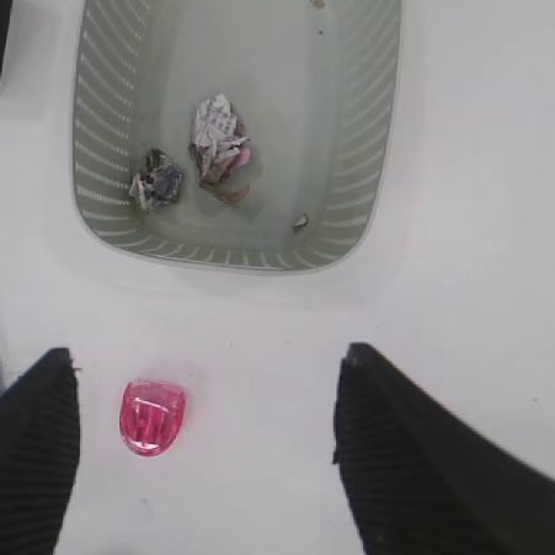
1. For my lab report, what is the width of the pink sharpener? I need it in cm. Tell me briefly.
It's about 3.9 centimetres across.
2. At what distance from the camera does the pink sharpener appear? I need it in cm. Tell me briefly.
Roughly 35.7 centimetres from the viewpoint.
